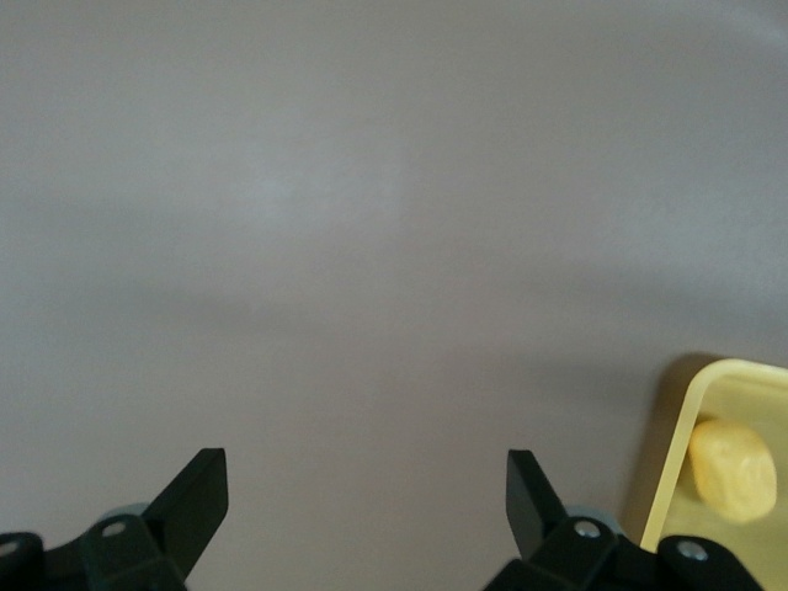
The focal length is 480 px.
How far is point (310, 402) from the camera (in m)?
0.513
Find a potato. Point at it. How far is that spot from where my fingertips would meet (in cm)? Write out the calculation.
Where the fingertips would meet: pixel (367, 481), depth ≈ 16.4 cm
Potato: pixel (734, 473), depth ≈ 41.9 cm
Forward = object depth - fingertip depth = 41.9 - 16.4 = 25.5 cm
Right of the fingertips ≈ 30.9 cm
Down from the fingertips ≈ 9.1 cm
Distance = √(forward² + right² + down²) = √(25.5² + 30.9² + 9.1²) = 41.1 cm
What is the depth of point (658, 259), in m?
0.440
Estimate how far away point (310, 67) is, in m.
0.468
